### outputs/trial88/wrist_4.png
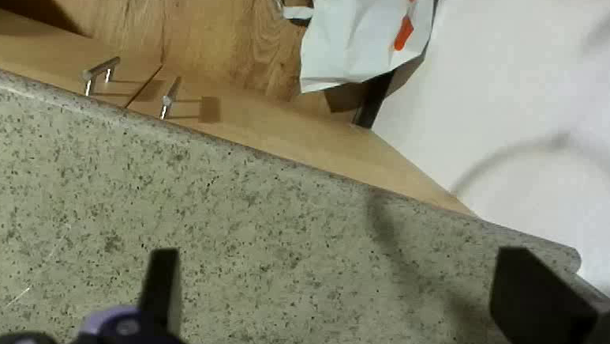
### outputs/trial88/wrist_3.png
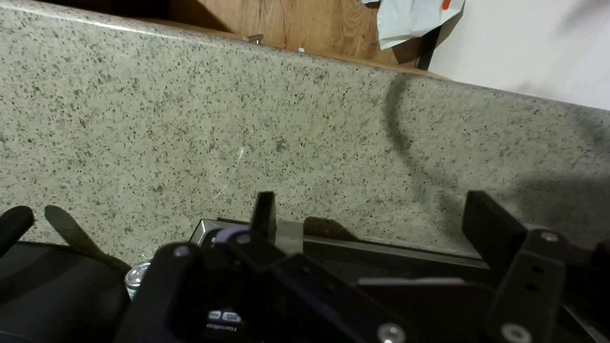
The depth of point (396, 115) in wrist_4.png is 117.5 centimetres.
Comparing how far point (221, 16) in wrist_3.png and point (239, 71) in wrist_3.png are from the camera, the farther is point (221, 16) in wrist_3.png.
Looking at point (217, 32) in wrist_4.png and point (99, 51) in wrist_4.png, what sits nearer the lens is point (99, 51) in wrist_4.png.
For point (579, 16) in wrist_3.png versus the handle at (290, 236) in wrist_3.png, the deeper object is point (579, 16) in wrist_3.png.
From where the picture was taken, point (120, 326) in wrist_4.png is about 10.8 centimetres away.
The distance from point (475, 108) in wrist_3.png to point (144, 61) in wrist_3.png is 40.2 centimetres.
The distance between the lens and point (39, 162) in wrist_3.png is 45.3 centimetres.
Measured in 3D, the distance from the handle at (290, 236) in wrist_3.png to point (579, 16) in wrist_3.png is 56.8 centimetres.
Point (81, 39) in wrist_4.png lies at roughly 107.2 centimetres from the camera.
